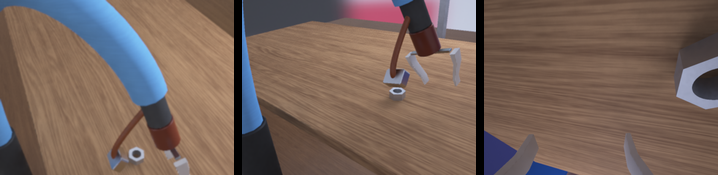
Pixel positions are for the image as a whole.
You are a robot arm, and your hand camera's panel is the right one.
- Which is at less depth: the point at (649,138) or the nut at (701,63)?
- the nut at (701,63)
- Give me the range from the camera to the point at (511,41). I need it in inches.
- 4.8 inches
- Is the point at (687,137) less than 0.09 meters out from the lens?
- no
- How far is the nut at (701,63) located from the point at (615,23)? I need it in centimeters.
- 5.3 centimeters
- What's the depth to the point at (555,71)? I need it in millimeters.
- 133 millimeters
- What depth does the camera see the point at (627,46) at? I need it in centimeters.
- 9.3 centimeters
